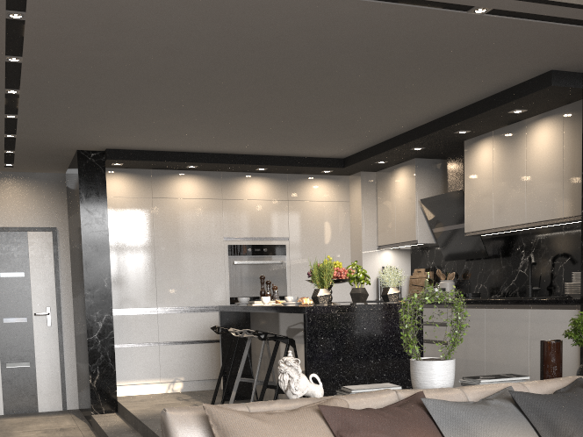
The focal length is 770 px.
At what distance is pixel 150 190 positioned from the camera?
26.4 feet

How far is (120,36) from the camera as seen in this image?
4442 millimetres

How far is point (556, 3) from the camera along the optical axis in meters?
4.12

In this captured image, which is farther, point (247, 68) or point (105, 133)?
point (105, 133)

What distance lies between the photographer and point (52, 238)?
28.5 feet

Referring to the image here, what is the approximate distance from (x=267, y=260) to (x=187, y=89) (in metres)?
3.21

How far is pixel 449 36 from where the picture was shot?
458 cm

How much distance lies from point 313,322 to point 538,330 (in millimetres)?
1765

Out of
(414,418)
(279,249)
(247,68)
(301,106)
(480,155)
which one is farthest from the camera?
(279,249)

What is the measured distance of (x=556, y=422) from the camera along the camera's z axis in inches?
118

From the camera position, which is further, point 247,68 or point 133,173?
point 133,173

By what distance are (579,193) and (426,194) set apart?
2361mm

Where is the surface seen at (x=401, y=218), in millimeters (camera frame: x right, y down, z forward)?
(1135, 3, 8061)

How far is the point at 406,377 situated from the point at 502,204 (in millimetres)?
1879

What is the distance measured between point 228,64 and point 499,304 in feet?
9.29

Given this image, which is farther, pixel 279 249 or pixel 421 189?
pixel 279 249

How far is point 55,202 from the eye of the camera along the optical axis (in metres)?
8.76

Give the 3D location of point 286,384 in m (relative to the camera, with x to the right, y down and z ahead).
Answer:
(-0.02, 0.72, 3.30)

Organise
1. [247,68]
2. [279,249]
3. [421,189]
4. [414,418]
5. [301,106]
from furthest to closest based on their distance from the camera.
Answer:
[279,249] > [421,189] > [301,106] > [247,68] > [414,418]

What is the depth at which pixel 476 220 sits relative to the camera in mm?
6796

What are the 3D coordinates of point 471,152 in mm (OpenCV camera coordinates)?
(1570, -559, 6915)

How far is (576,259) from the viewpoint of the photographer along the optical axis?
20.3 ft

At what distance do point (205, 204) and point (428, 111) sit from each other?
2.83 m
